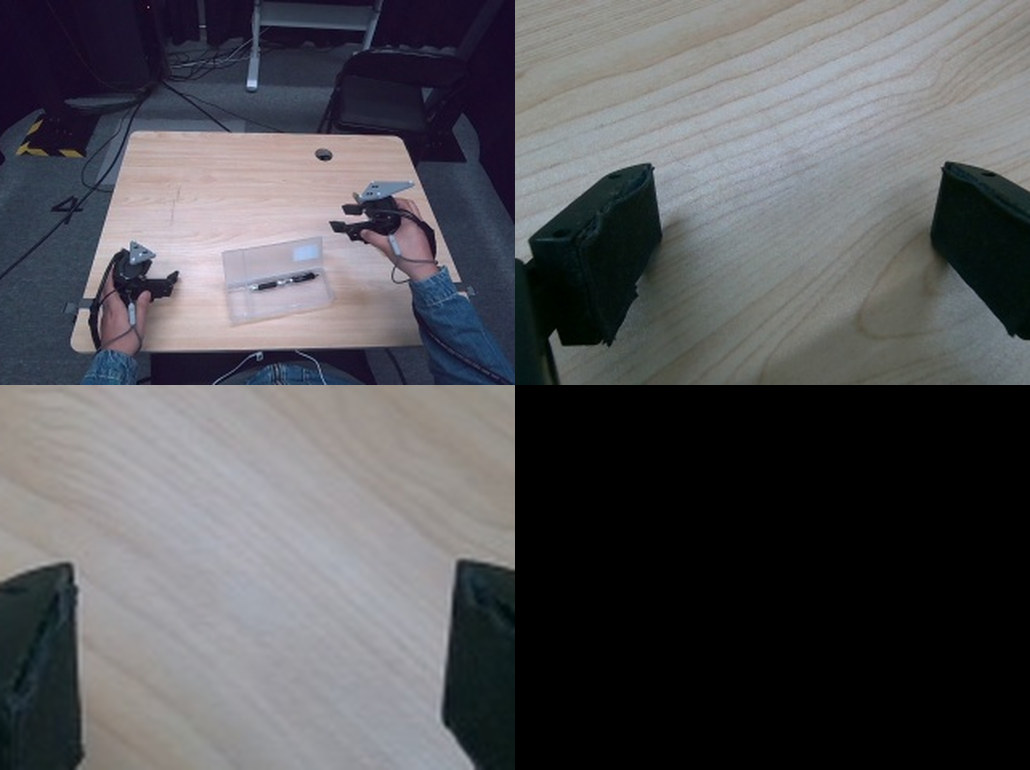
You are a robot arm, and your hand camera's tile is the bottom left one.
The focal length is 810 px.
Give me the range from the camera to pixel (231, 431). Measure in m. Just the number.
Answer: 0.258
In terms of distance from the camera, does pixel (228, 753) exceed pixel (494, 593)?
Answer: Yep.
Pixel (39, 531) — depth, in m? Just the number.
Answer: 0.233
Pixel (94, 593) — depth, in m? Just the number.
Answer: 0.223
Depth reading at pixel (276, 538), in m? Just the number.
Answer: 0.238
